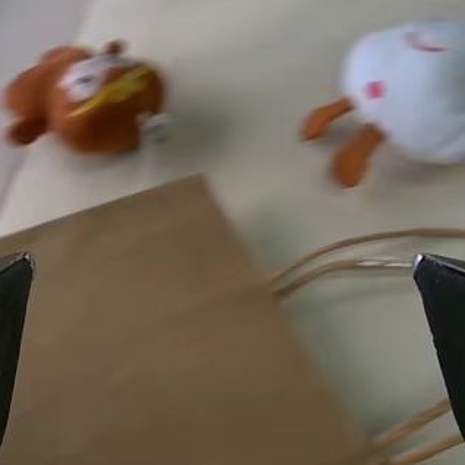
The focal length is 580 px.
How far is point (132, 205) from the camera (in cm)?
25.1
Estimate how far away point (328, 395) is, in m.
0.187
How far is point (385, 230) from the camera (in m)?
0.238
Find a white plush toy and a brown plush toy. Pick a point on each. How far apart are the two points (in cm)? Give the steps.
White plush toy: pixel (430, 85), depth ≈ 22.7 cm
Brown plush toy: pixel (85, 97), depth ≈ 28.3 cm
Offset in the image plane ≈ 14.6 cm
Depth offset = 28.3 - 22.7 = 5.6 cm
Total distance = √(offset in the image plane² + depth offset²) = √(14.6² + 5.6²) = 15.6 cm
